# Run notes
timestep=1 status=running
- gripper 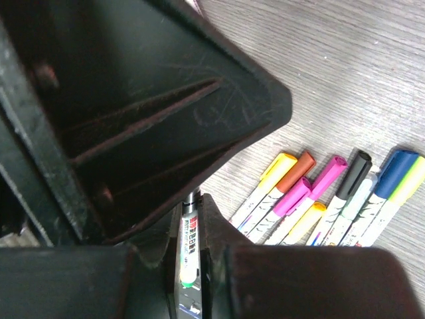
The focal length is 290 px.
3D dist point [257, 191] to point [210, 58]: 20.0 cm
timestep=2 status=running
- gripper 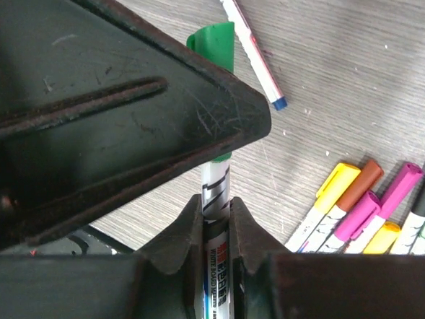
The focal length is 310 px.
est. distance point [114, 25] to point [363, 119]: 18.4 cm
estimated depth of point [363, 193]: 21.4 cm
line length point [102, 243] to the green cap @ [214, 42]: 29.9 cm
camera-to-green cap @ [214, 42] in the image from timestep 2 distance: 9.4 cm
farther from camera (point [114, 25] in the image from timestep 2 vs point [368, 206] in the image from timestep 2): point [368, 206] in the image from timestep 2
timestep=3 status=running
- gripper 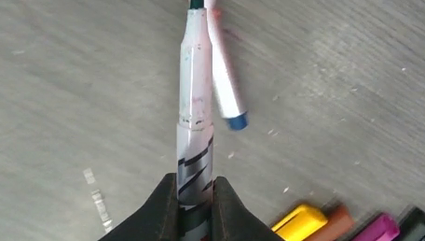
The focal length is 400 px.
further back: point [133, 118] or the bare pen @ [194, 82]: point [133, 118]
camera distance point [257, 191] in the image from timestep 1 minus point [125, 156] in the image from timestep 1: 19.5 cm
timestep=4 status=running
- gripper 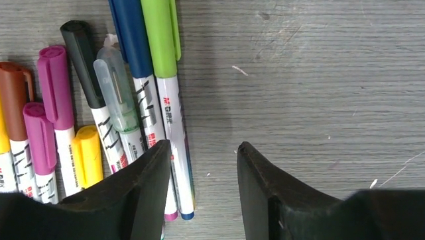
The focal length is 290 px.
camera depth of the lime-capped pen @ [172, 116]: 14.8 cm
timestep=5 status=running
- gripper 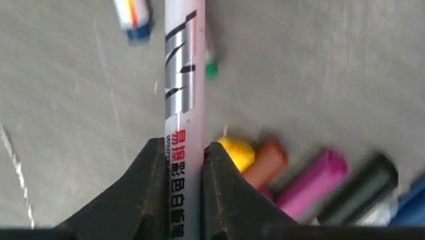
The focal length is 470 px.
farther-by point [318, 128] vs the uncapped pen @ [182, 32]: 8.1 cm
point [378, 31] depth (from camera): 17.4 cm
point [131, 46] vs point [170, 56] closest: point [170, 56]
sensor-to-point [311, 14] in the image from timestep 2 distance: 20.5 cm
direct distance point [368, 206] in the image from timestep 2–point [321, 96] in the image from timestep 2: 8.3 cm
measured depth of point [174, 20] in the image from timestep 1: 6.9 cm
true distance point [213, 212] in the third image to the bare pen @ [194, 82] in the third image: 3.4 cm
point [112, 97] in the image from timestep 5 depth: 19.5 cm
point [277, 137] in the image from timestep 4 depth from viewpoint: 17.0 cm
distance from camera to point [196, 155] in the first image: 8.6 cm
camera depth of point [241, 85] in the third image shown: 18.2 cm
